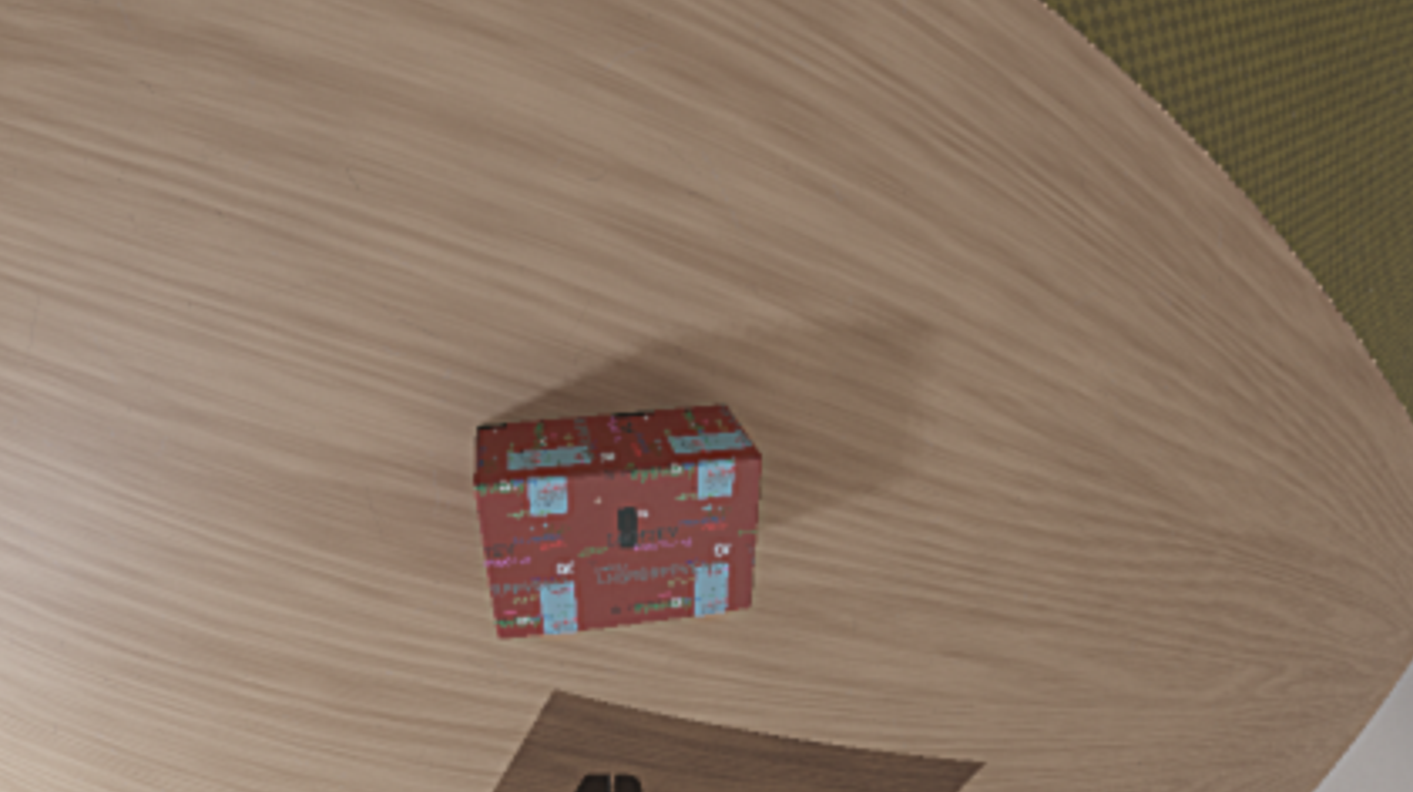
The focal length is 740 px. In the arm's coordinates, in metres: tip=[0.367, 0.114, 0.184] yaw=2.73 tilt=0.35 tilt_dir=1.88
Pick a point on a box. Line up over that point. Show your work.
Box: pixel (615, 518)
Spot straight below the gripper: (542, 393)
Error right in the picture ~ 0.019 m
Error up in the picture ~ -0.027 m
Picture right, in the arm's axes = (cos(yaw), sin(yaw)) = (cos(2.73), sin(2.73)) = (-0.916, 0.400)
Picture up, in the arm's axes = (-sin(yaw), cos(yaw)) = (-0.400, -0.916)
Move = error right * picture right + error up * picture up = 0.019 * (-0.916, 0.400) + (-0.027) * (-0.400, -0.916) = (-0.007, 0.032) m
Goal = tip + move = (0.367, 0.114) + (-0.007, 0.032) = (0.360, 0.146) m
Distance to move = sqrt((-0.007)**2 + 0.032**2) = 0.033 m
Lined up before the move (within 0.02 m)? 0.033 >= 0.02, so no
